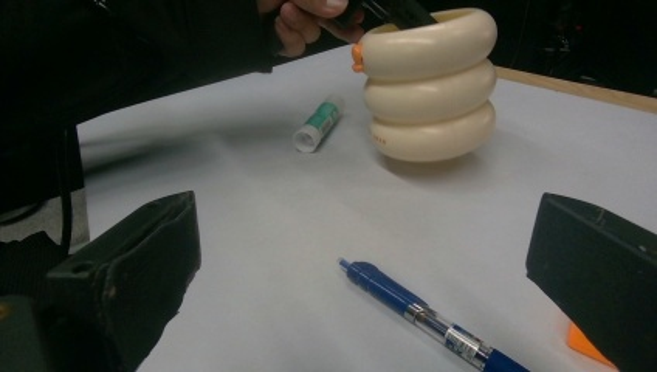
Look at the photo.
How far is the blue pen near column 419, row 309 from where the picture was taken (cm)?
Roughly 17.7 cm.
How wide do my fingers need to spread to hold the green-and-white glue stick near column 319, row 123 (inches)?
It measures about 1.0 in.
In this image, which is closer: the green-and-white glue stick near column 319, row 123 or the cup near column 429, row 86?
Pretty sure it's the cup.
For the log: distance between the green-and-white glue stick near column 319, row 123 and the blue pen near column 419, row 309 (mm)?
~219 mm
